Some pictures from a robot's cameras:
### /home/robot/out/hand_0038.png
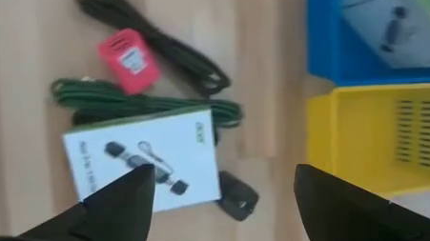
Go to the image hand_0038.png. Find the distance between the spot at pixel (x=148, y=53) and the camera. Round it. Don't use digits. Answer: Twenty-five centimetres.
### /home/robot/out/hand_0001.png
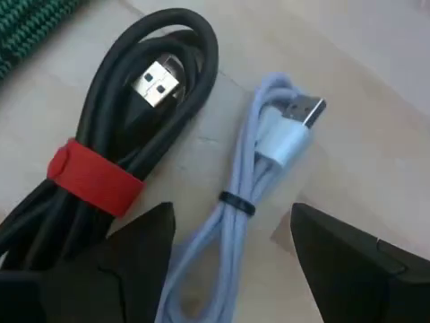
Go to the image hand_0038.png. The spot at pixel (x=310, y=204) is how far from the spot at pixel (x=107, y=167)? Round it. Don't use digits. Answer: Nineteen centimetres.
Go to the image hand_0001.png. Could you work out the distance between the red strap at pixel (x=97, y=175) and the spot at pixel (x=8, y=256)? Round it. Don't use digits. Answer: Four centimetres.
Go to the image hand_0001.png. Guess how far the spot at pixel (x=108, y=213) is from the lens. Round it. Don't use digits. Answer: Nine centimetres.
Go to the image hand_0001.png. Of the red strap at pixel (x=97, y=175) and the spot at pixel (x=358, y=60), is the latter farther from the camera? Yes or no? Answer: Yes.
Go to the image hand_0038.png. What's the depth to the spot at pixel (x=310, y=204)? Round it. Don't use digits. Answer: Ten centimetres.
